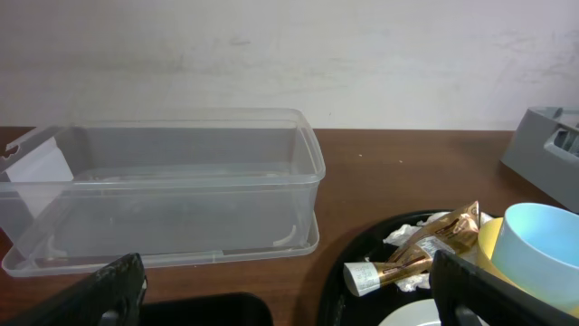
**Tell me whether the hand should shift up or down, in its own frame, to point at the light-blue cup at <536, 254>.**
down

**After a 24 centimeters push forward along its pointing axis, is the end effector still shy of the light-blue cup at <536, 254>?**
nope

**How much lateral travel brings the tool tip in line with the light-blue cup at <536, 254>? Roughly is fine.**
right: 19 centimeters

